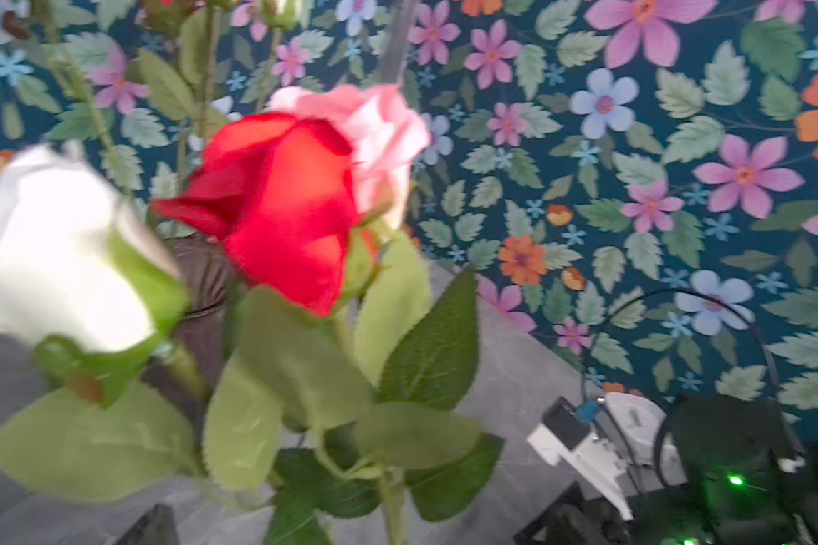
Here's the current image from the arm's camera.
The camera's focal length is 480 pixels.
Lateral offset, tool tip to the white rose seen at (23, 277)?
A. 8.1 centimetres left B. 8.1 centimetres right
A
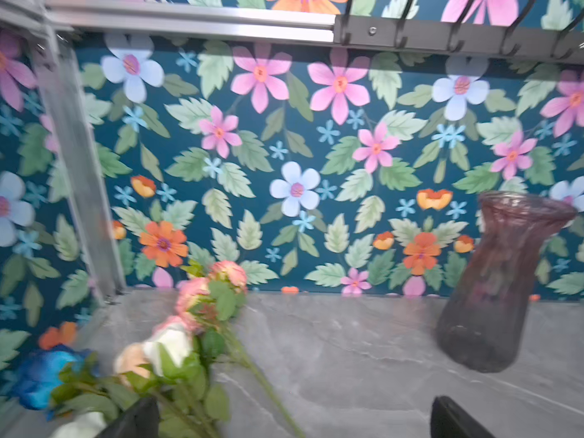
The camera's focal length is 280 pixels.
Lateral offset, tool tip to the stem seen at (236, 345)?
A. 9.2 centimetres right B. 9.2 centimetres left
B
